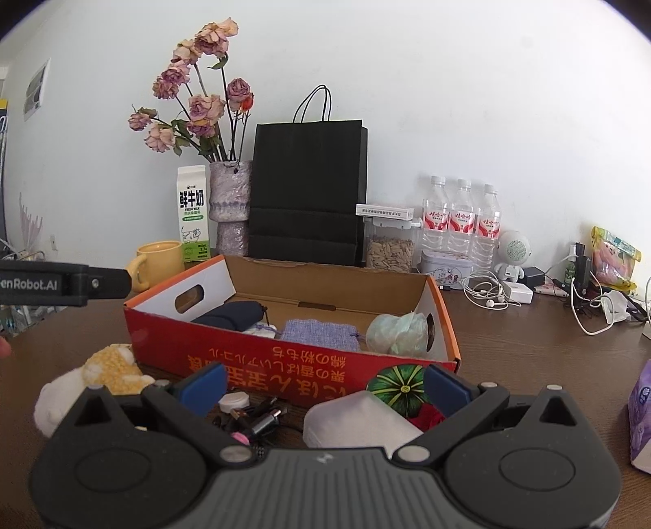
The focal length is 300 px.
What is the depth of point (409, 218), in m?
0.53
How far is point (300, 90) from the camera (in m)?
0.64
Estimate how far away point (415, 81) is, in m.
0.57
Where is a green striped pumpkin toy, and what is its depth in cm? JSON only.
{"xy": [401, 389], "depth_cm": 22.7}
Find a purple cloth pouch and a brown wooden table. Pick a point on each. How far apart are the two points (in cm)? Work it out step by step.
Purple cloth pouch: pixel (320, 335), depth: about 36.8 cm
Brown wooden table: pixel (529, 346), depth: about 36.9 cm
Gap across the image: about 30.8 cm
Depth gap = 36.9 - 36.8 = 0.1 cm
Total distance = sqrt(gap across the image^2 + depth gap^2) = sqrt(30.8^2 + 0.1^2) = 30.8 cm
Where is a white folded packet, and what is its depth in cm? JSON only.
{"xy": [358, 423], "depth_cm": 18.5}
